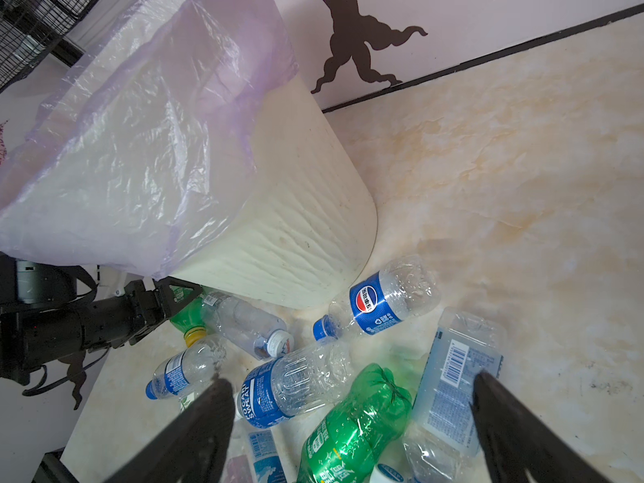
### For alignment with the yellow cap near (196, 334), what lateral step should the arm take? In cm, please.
Best guess: 24.0 centimeters to the left.

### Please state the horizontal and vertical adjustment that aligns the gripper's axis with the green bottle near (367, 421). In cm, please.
The gripper should go 1.6 centimeters to the right and 16.9 centimeters down.

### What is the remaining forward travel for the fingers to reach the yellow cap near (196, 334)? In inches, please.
10.2 inches.

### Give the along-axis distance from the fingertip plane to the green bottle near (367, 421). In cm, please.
Something like 9.0 centimeters.

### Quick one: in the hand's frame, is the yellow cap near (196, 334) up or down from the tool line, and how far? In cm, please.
For the arm to point straight at the yellow cap near (196, 334), its up/down shift in gripper coordinates is 24.0 centimeters down.

